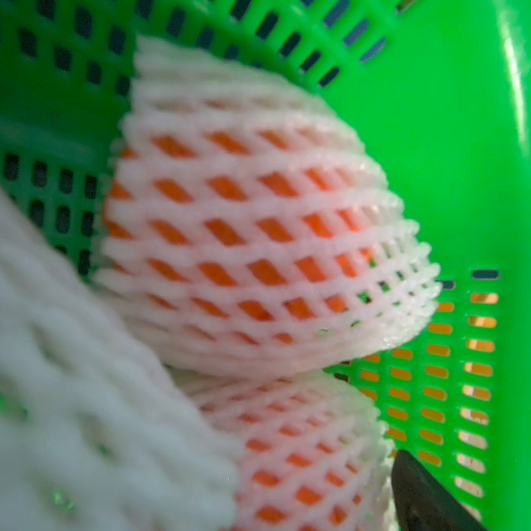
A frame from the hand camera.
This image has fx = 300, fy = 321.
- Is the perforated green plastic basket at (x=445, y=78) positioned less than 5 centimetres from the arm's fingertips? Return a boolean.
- false
